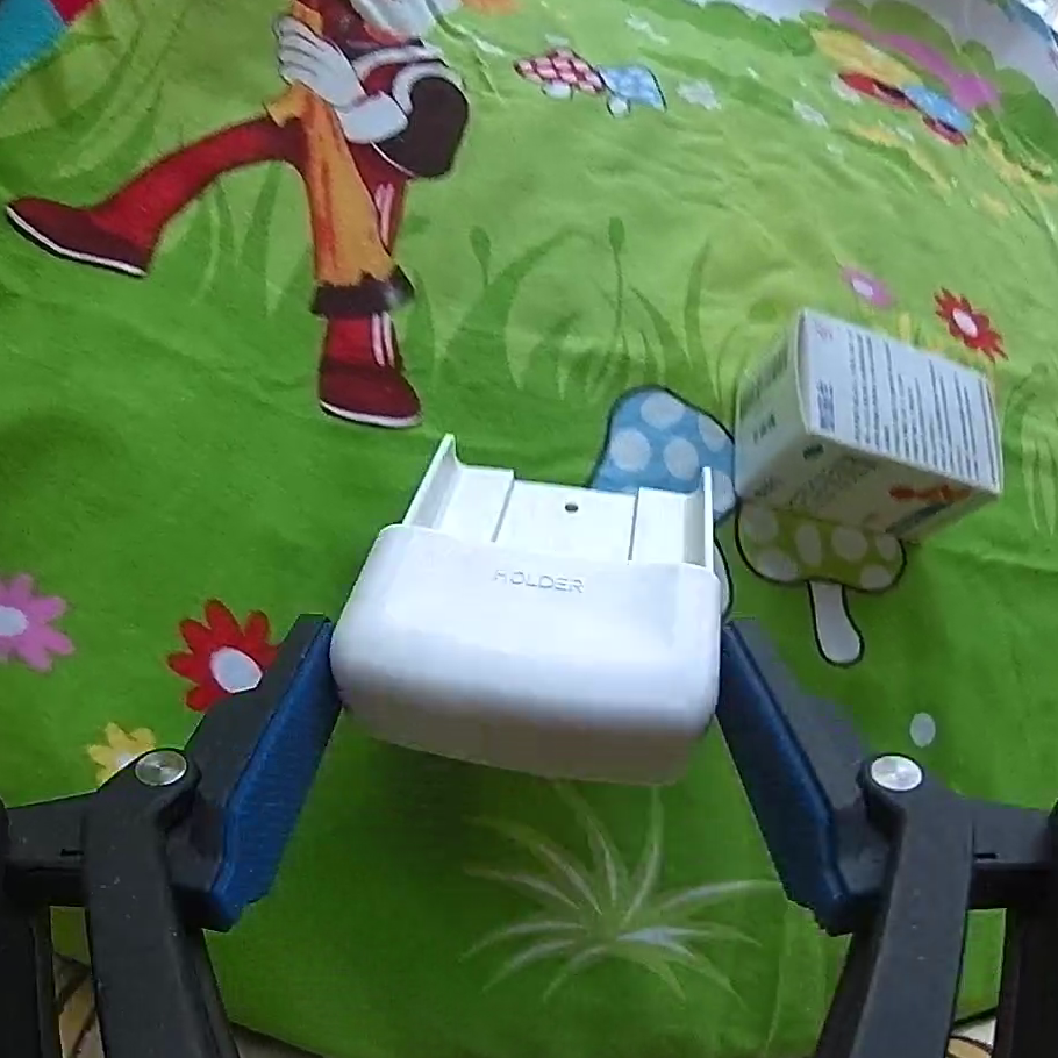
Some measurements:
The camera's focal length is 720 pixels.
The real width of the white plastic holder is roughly 6 cm.
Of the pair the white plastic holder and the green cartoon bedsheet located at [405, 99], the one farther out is the green cartoon bedsheet.
